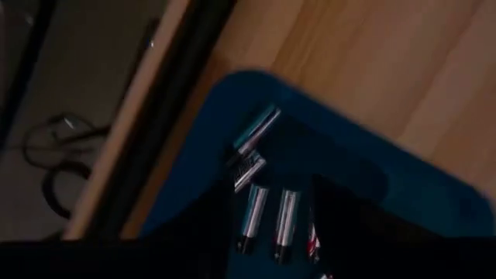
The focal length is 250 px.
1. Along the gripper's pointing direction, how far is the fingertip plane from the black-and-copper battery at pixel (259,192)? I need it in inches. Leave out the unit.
1.8
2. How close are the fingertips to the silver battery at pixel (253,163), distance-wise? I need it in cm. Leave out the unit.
5.5
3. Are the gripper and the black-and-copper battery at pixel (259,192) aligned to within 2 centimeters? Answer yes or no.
no
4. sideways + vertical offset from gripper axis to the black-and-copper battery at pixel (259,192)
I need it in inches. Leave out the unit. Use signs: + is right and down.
(-0.2, 1.2)
